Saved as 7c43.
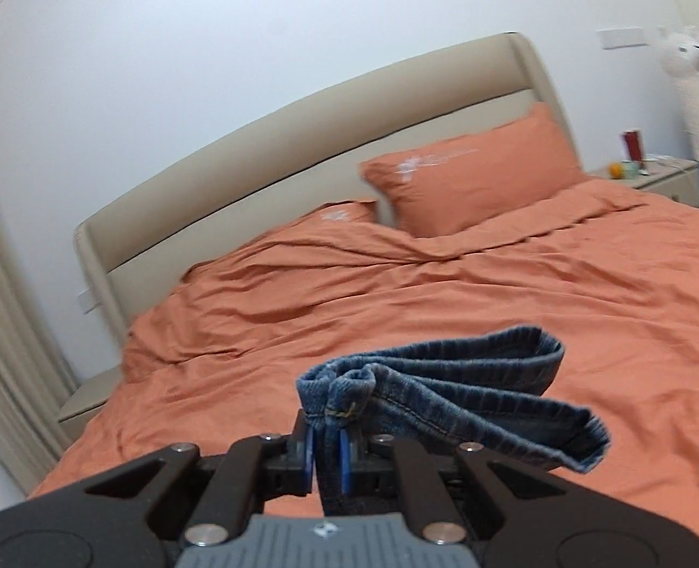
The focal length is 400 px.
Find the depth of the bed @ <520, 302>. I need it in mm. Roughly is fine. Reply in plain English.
The bed @ <520, 302> sits about 647mm away.
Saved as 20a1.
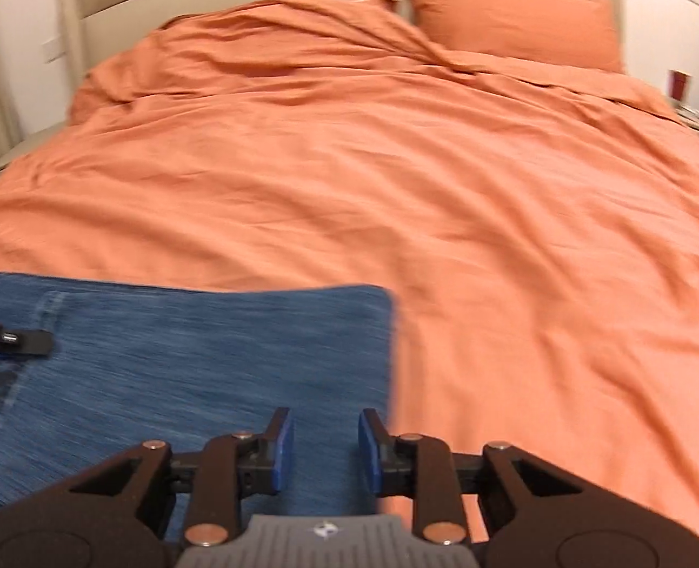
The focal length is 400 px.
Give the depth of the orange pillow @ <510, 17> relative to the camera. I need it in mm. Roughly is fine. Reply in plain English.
790mm, roughly.
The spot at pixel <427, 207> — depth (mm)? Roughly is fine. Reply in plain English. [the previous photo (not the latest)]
Depth: 1090mm.
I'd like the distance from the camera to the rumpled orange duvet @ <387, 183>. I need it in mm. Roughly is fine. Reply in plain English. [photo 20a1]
384mm, roughly.
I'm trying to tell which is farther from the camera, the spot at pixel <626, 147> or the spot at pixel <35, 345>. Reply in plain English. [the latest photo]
That would be the spot at pixel <626, 147>.
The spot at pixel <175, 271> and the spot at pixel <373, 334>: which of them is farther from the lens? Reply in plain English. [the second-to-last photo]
The spot at pixel <175, 271> is the farther one.
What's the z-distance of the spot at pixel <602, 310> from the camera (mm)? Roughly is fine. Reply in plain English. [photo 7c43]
525mm or so.
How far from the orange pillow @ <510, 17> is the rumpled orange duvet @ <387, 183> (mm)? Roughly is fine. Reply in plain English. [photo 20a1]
About 803mm apart.
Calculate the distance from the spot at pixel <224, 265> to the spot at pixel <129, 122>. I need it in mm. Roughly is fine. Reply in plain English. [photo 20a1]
Around 554mm.
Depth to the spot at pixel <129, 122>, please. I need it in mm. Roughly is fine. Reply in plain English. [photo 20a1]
It's roughly 645mm from the lens.
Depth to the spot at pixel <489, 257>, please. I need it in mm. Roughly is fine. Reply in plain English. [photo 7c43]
Roughly 833mm from the viewpoint.
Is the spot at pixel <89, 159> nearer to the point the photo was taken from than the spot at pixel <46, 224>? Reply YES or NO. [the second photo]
NO
